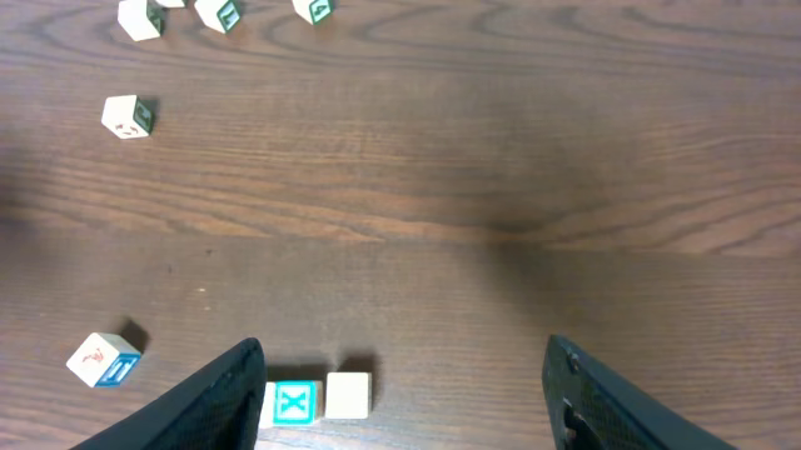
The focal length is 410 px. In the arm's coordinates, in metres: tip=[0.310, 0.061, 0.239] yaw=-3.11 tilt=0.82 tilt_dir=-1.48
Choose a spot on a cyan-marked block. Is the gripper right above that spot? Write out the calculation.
Cyan-marked block: pixel (298, 394)
Where the gripper would land: (415, 386)
Gap right in the image ≈ -0.084 m
Gap up in the image ≈ -0.006 m
Image right, in the arm's axes = (cos(yaw), sin(yaw)) = (cos(-3.11), sin(-3.11)) = (-1.000, -0.032)
Image up, in the arm's axes = (-sin(yaw), cos(yaw)) = (0.032, -1.000)
Move = gap right · image right + gap up · image up = -0.084 · (-1.000, -0.032) + (-0.006) · (0.032, -1.000) = (0.084, 0.009) m
Target = tip + move = (0.310, 0.061) + (0.084, 0.009) = (0.394, 0.070) m
Length of the move = √(0.084² + 0.009²) = 0.084 m
Lined up (within 0.02 m)? 0.084 ≥ 0.02, so no
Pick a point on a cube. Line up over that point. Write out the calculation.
Cube: pixel (104, 360)
Where the gripper would land: (415, 386)
Gap right in the image ≈ -0.241 m
Gap up in the image ≈ 0.016 m
Image right, in the arm's axes = (cos(yaw), sin(yaw)) = (cos(-3.11), sin(-3.11)) = (-1.000, -0.032)
Image up, in the arm's axes = (-sin(yaw), cos(yaw)) = (0.032, -1.000)
Move = gap right · image right + gap up · image up = -0.241 · (-1.000, -0.032) + 0.016 · (0.032, -1.000) = (0.242, -0.008) m
Target = tip + move = (0.310, 0.061) + (0.242, -0.008) = (0.552, 0.053) m
Length of the move = √(0.242² + (-0.008)²) = 0.242 m
Lined up before the move (within 0.02 m)? 0.242 ≥ 0.02, so no
